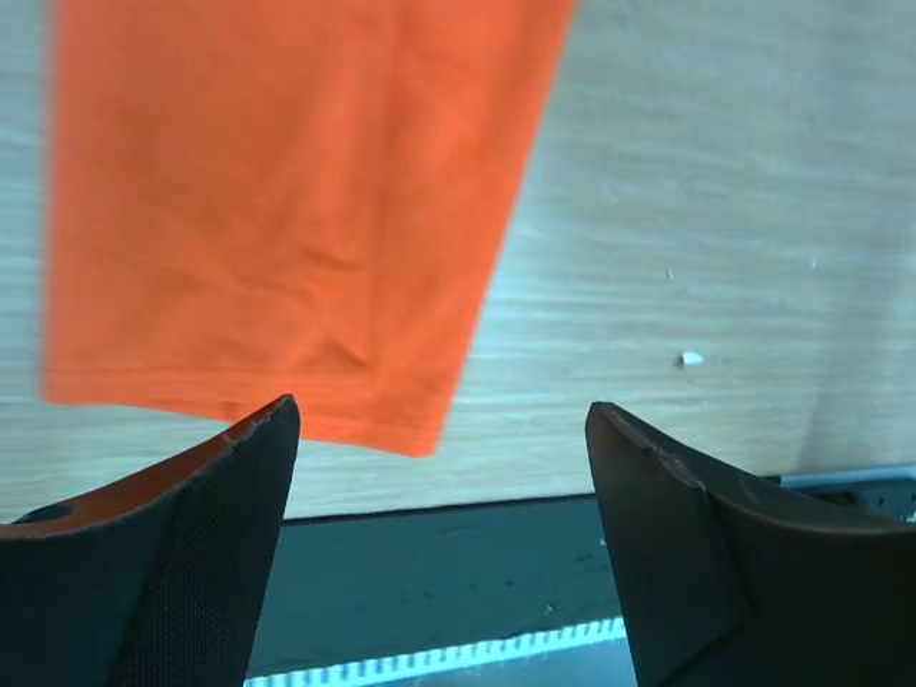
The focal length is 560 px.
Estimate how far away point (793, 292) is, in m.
0.369
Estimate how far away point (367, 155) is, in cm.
26.0
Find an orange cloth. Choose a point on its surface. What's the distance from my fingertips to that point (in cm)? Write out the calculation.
Where the fingertips would meet: pixel (446, 415), depth ≈ 14.9 cm
Orange cloth: pixel (284, 175), depth ≈ 25.1 cm
Ahead = object depth − fingertip depth = 25.1 − 14.9 = 10.2 cm
Right of the fingertips ≈ -7.5 cm
Down from the fingertips ≈ -9.5 cm
Distance = √(ahead² + right² + down²) = √(10.2² + (-7.5)² + (-9.5)²) = 15.8 cm
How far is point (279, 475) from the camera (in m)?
0.137
